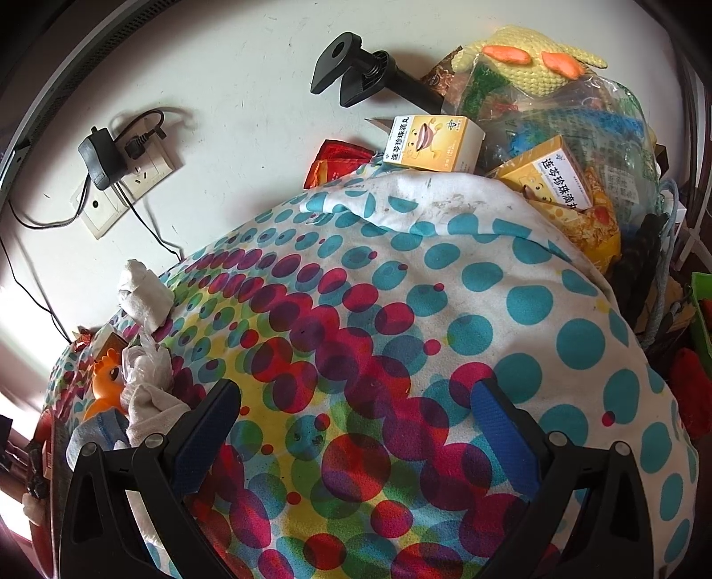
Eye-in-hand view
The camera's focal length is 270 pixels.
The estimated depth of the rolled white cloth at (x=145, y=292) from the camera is twenty-three centimetres.
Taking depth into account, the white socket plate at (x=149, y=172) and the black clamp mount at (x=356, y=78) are twenty-seven centimetres apart.
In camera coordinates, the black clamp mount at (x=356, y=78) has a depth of twenty-two centimetres.
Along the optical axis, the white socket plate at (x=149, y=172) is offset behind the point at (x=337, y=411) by eleven centimetres.
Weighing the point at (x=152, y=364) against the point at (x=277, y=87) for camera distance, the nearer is the point at (x=152, y=364).
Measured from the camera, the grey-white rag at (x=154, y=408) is thirteen centimetres away.
